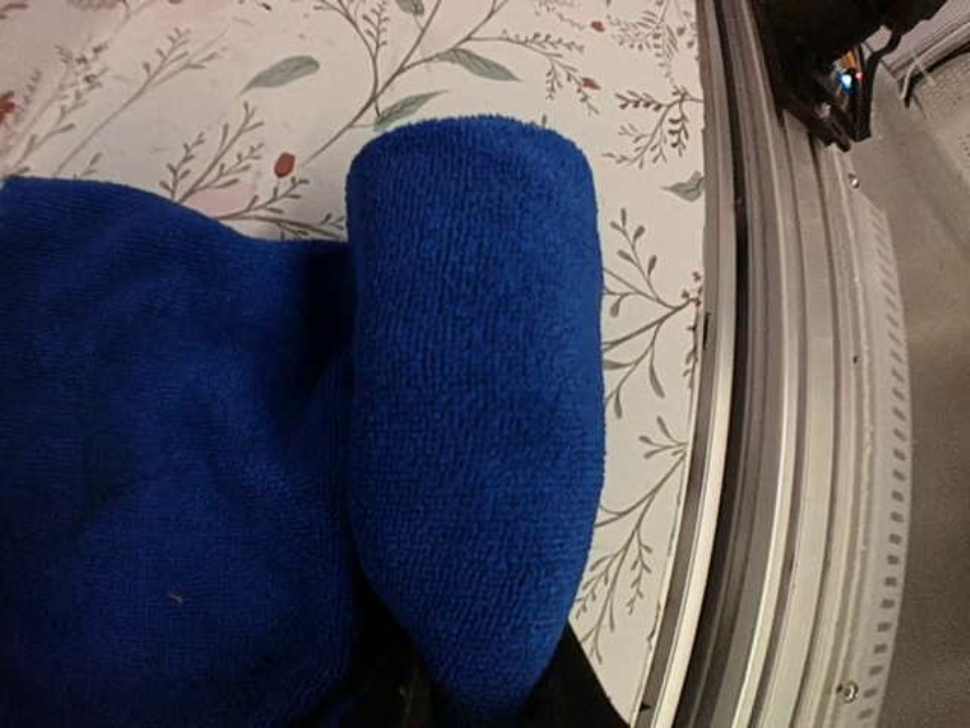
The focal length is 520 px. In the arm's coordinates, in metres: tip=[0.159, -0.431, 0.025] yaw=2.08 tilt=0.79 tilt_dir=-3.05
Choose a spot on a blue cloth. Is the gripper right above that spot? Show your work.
Blue cloth: at (258, 433)
Going straight down, the gripper lands at: (481, 618)
Error right in the picture ≈ -0.044 m
Error up in the picture ≈ 0.036 m
Picture right, in the arm's axes = (cos(yaw), sin(yaw)) = (cos(2.08), sin(2.08)) = (-0.487, 0.873)
Picture up, in the arm's axes = (-sin(yaw), cos(yaw)) = (-0.873, -0.487)
Move = error right · picture right + error up · picture up = -0.044 · (-0.487, 0.873) + 0.036 · (-0.873, -0.487) = (-0.010, -0.056) m
Target = tip + move = (0.159, -0.431) + (-0.010, -0.056) = (0.149, -0.487) m
Distance to move = √((-0.010)² + (-0.056)²) = 0.057 m
Lined up (within 0.02 m)? 0.057 ≥ 0.02, so no
